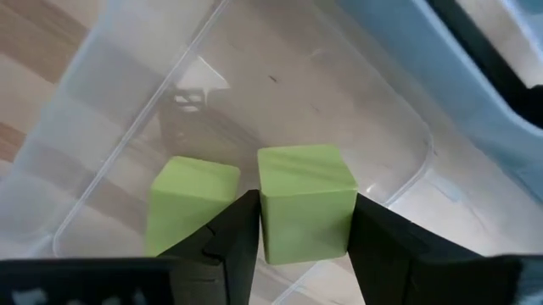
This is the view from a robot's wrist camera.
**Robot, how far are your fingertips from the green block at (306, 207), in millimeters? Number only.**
23

